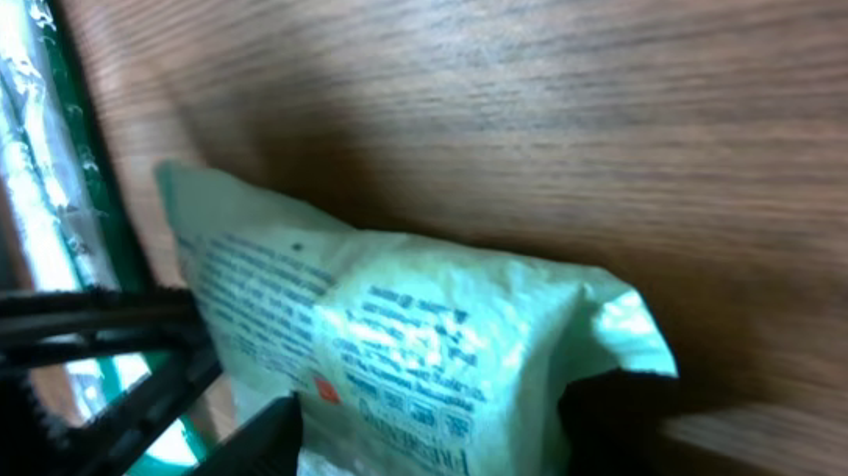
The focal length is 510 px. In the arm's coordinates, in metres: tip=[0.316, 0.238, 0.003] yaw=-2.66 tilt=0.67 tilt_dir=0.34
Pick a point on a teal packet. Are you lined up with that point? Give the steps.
Teal packet: at (428, 336)
Where the gripper would land, going straight down: (424, 421)
Gap right in the image ~ 0.007 m
Gap up in the image ~ 0.024 m
Image right, in the arm's axes = (cos(yaw), sin(yaw)) = (cos(-2.66), sin(-2.66)) = (-0.886, -0.463)
Image up, in the arm's axes = (-sin(yaw), cos(yaw)) = (0.463, -0.886)
Move = gap right * image right + gap up * image up = 0.007 * (-0.886, -0.463) + 0.024 * (0.463, -0.886) = (0.005, -0.025) m
Goal = tip + move = (0.316, 0.238) + (0.005, -0.025) = (0.321, 0.213) m
Distance to move = sqrt(0.005**2 + (-0.025)**2) = 0.025 m
Lined up (within 0.02 m)? 0.025 >= 0.02, so no
